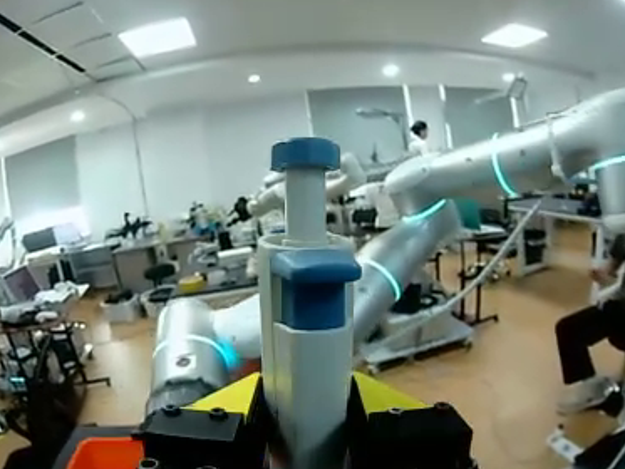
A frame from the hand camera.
<question>Between pixel (307, 77) and the pipette @ (304, 392), which is nearer the lens?</question>
<answer>Comparing how far the pipette @ (304, 392) and pixel (307, 77) are from the camera, the nearer is the pipette @ (304, 392).</answer>
<question>For this image, determine the depth of pixel (466, 391). I need it in m.</question>
<answer>The range from the camera to pixel (466, 391) is 1.70 m.</answer>
<question>Which is the more faraway one, pixel (595, 364) or pixel (153, 190)?</question>
<answer>In terms of distance to the camera, between pixel (595, 364) and pixel (153, 190) the larger belongs to pixel (153, 190).</answer>
<question>Compute the depth of pixel (324, 10) in camera coordinates. I need it in m.</question>
<answer>Relative to the camera, pixel (324, 10) sits at a depth of 2.62 m.</answer>
